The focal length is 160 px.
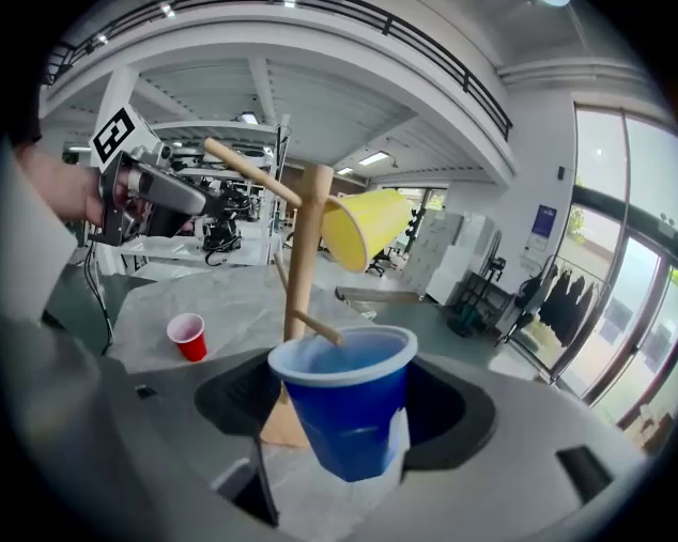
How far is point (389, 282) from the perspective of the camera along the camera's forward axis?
3391mm

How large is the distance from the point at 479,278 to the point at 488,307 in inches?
19.08

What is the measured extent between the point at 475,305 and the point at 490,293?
649mm

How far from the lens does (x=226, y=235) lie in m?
1.48

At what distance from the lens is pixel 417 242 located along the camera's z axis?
3.22m

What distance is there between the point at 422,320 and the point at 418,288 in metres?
1.26

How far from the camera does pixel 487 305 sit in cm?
196.5

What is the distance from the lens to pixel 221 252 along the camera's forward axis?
1.44m

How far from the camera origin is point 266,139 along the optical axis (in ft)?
4.21

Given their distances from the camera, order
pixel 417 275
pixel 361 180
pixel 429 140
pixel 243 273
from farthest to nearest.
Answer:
pixel 361 180 → pixel 417 275 → pixel 429 140 → pixel 243 273

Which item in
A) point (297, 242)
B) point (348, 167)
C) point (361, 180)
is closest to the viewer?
point (297, 242)

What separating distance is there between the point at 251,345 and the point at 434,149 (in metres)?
3.69

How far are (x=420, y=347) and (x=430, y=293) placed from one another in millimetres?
1582

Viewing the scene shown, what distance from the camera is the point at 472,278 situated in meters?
2.25

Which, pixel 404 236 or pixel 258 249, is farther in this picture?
pixel 404 236

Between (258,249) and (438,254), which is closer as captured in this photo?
(258,249)

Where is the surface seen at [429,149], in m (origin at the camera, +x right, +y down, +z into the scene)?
(1.692, -2.319, 2.362)

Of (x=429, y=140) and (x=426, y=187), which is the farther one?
(x=426, y=187)

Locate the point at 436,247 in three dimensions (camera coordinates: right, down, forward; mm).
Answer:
(1861, -452, 2756)

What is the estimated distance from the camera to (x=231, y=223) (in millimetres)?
1186

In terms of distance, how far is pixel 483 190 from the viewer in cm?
217.6

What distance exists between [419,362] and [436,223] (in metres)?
3.43

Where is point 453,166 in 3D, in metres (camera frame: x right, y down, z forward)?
(2.401, -2.220, 2.581)
